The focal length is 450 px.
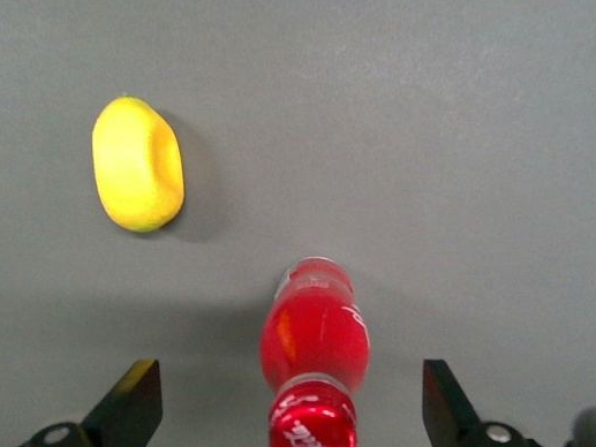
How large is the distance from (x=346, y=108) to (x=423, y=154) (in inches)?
2.44

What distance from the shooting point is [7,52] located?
0.300 meters

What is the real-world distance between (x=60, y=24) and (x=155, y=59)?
0.067 m

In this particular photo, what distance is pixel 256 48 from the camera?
0.977ft

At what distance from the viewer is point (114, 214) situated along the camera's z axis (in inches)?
10.33

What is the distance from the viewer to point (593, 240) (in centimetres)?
30.6

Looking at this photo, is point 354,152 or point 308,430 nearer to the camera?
point 308,430

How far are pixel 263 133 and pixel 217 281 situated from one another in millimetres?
108

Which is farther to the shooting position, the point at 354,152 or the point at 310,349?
the point at 354,152

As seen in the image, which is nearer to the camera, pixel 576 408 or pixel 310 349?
pixel 310 349

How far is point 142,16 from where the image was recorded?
0.297 meters

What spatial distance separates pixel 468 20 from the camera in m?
0.294

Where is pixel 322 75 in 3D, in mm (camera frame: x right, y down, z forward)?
(17, -101, 299)

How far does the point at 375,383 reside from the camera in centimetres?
31.7

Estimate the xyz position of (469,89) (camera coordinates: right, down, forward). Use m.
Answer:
(0.118, -0.092, 0.298)

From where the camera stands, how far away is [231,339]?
12.42 inches

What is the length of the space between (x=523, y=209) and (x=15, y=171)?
352mm

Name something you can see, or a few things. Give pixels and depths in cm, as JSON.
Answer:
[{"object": "bottle", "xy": [314, 342], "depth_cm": 16.7}]
